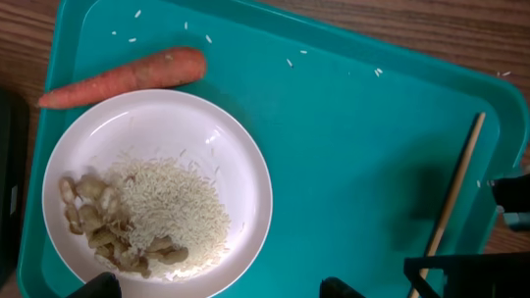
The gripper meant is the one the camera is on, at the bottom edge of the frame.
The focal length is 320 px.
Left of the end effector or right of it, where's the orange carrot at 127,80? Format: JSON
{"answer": "left"}
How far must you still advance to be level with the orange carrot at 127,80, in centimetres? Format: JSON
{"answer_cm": 16.9}
